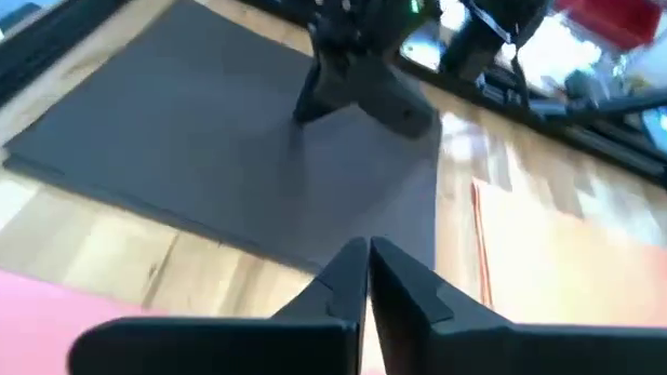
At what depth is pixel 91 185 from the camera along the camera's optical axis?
22.1 centimetres

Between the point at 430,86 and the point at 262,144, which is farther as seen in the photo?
the point at 430,86

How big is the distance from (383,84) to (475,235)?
170mm

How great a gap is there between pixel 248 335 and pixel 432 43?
465mm

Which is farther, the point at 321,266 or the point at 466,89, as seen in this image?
the point at 466,89

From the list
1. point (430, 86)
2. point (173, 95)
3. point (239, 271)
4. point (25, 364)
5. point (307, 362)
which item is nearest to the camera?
point (307, 362)

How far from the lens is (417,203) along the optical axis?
1.008ft

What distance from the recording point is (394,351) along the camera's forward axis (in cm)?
7.5

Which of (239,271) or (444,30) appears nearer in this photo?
(239,271)

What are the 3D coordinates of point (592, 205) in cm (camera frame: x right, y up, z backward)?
(29.9, -2.1, -39.7)

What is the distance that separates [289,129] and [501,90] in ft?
0.962

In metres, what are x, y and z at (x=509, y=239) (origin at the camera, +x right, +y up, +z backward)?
(0.164, -0.048, -0.322)

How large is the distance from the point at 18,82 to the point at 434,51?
398mm

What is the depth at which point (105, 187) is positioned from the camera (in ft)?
0.730

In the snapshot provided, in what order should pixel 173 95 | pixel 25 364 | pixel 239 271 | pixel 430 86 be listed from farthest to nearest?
1. pixel 430 86
2. pixel 173 95
3. pixel 239 271
4. pixel 25 364

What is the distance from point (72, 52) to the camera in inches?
10.58

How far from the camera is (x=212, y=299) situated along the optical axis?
0.210m

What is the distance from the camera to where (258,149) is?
0.280 meters

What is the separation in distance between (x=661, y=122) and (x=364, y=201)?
534 millimetres

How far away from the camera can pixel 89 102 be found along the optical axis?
0.821ft

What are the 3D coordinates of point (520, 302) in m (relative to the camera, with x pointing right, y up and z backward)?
(0.156, -0.095, -0.287)

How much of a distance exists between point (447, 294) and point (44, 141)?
0.266 m

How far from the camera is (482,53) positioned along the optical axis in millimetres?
395
